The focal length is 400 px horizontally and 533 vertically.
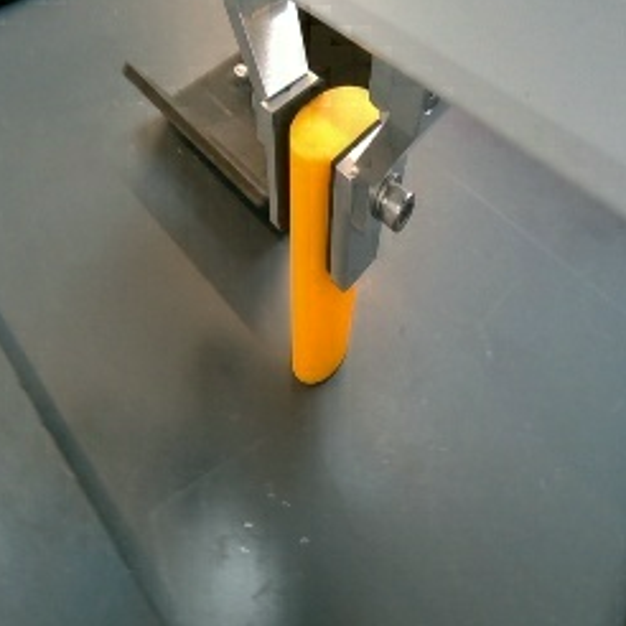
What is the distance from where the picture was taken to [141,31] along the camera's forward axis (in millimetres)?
313

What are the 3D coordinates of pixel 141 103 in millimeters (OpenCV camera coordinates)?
(-122, -112, 277)

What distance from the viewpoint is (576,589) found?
0.169m

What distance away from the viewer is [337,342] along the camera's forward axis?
0.188m

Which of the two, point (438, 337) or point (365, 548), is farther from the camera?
point (438, 337)

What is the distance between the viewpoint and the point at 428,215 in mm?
252

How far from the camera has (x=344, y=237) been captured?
131 mm

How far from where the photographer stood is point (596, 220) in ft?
0.858

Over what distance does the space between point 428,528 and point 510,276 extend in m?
0.126

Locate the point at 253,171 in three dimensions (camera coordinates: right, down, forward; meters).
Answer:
(-0.037, -0.066, 0.247)

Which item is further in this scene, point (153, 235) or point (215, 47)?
point (215, 47)

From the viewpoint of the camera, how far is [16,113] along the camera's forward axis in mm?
264

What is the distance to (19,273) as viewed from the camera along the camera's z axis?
21.2 cm

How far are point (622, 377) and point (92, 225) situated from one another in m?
0.301

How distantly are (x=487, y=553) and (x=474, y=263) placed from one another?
122mm

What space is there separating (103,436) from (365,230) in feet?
0.458

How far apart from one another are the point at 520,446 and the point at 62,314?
23.7 centimetres

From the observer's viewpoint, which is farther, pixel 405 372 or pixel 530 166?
pixel 530 166

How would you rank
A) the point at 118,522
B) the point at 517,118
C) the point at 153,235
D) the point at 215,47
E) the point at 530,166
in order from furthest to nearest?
the point at 215,47 > the point at 530,166 > the point at 153,235 > the point at 118,522 > the point at 517,118

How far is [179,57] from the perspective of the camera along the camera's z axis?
0.302m

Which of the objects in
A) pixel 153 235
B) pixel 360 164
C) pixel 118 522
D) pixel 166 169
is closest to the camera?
pixel 360 164

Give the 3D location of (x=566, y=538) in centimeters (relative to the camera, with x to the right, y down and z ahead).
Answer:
(11.2, 7.5, 17.7)

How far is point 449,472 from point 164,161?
217 mm
